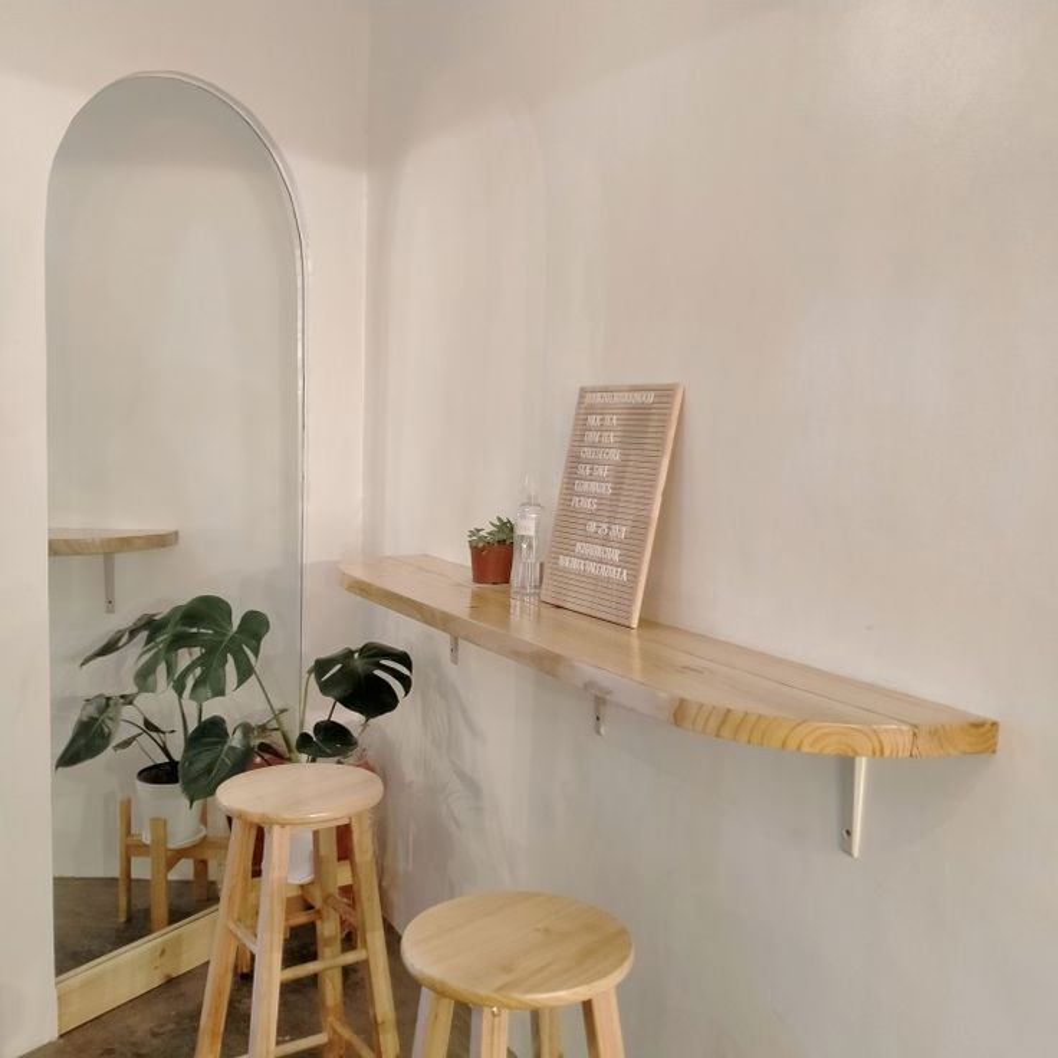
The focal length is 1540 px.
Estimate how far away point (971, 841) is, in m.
2.118
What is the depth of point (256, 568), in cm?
340.4
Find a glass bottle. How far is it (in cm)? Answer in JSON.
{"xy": [526, 545], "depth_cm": 264.7}
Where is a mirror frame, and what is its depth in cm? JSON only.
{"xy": [200, 926], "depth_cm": 322.6}
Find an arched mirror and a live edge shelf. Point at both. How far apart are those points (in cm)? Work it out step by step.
Arched mirror: at (163, 443), depth: about 324.0 cm
Live edge shelf: at (680, 676), depth: about 218.7 cm
Offset across the image: about 106.2 cm
Depth offset = 324.0 - 218.7 = 105.3 cm
Straight-line distance = sqrt(offset across the image^2 + depth offset^2) = sqrt(106.2^2 + 105.3^2) = 149.6 cm
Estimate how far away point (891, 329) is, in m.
2.188
